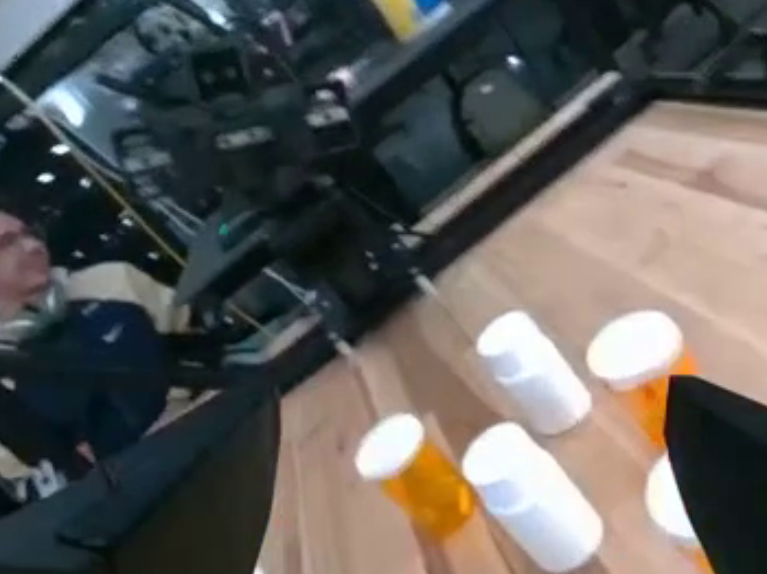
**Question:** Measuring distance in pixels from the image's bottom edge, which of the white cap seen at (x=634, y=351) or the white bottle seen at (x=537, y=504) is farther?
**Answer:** the white cap

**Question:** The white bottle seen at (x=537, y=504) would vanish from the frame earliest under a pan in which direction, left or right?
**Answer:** left

